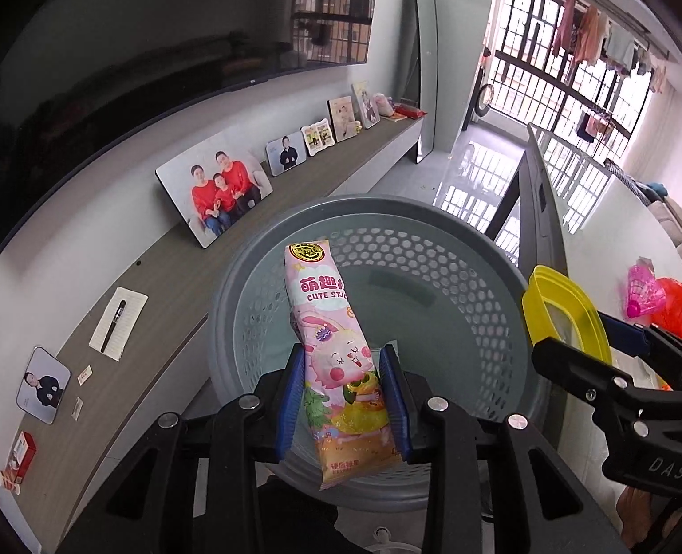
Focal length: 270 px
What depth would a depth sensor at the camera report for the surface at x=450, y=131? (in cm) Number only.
190
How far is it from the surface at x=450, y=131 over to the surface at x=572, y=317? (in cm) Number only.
229
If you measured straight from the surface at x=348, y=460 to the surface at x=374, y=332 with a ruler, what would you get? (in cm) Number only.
30
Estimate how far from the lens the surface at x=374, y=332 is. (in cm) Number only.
39
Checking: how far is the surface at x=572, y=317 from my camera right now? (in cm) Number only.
13
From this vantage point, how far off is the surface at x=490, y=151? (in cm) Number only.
233
